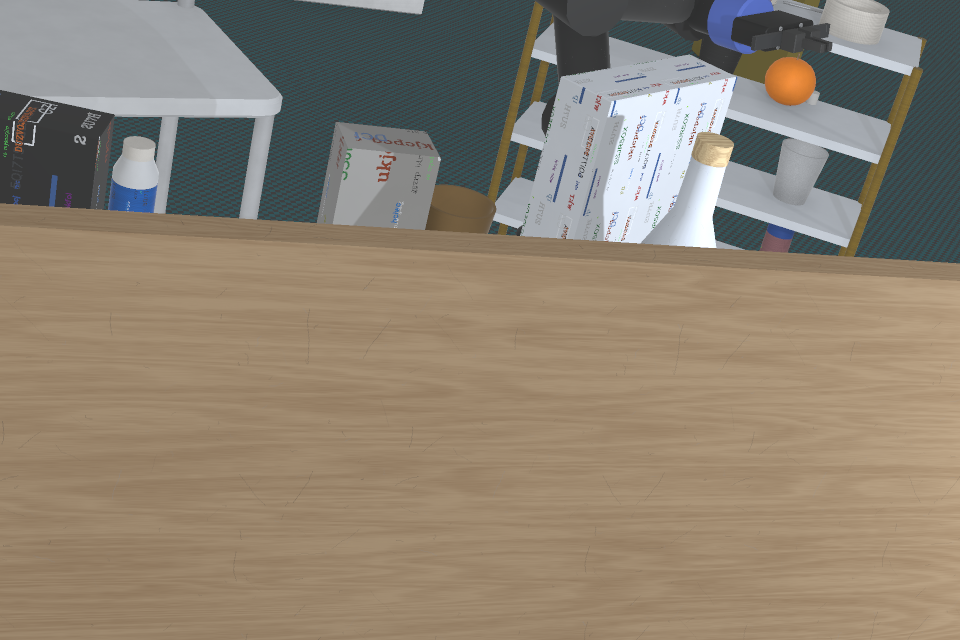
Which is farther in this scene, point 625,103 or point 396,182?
point 396,182

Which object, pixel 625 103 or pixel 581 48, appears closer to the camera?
pixel 625 103

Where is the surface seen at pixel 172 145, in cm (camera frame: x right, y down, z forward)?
(-54.2, -30.7, 277.7)

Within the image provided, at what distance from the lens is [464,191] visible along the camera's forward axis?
154.3 cm

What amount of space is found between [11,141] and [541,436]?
0.758 m

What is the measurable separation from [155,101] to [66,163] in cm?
94.1

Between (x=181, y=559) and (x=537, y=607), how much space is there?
0.645ft

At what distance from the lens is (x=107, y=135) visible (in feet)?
4.581

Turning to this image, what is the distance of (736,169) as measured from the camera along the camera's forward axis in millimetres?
2604

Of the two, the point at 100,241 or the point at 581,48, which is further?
the point at 581,48

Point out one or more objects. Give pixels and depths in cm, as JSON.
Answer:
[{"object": "bottle", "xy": [135, 177], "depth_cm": 149.6}]

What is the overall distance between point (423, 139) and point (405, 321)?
777 mm

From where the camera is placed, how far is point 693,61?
1.434 metres

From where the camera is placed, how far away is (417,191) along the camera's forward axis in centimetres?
145.6

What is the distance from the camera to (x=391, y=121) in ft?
12.035

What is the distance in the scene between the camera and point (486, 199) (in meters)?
1.533

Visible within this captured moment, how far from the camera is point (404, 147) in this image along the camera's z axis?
1.447m

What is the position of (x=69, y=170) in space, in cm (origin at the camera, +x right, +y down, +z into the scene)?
(-35.7, -13.0, 137.1)
